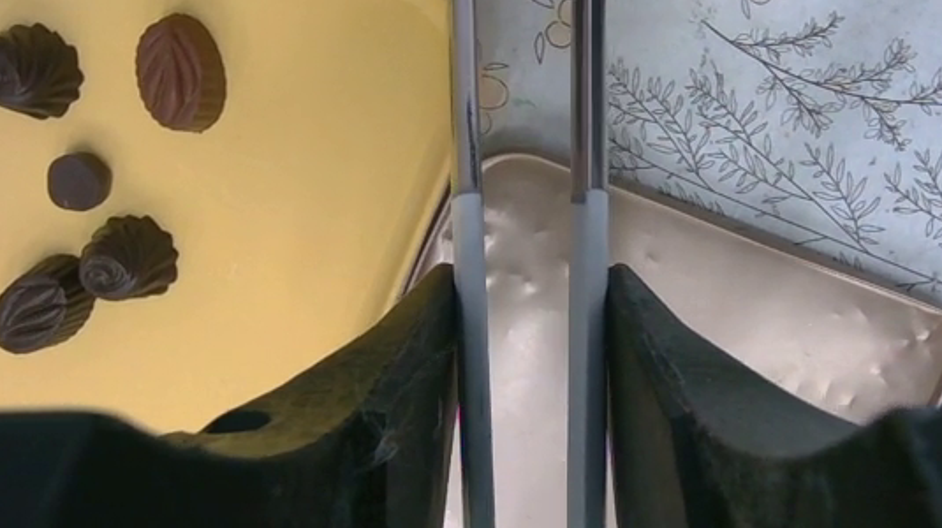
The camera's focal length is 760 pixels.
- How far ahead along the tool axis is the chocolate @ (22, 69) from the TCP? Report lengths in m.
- Approx. 0.09 metres.
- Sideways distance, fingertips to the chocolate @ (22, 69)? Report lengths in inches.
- Just about 6 inches to the left.
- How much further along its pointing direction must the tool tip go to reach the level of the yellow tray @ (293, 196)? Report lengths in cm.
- The yellow tray @ (293, 196): 8 centimetres.
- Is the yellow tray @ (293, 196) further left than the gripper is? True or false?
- True.
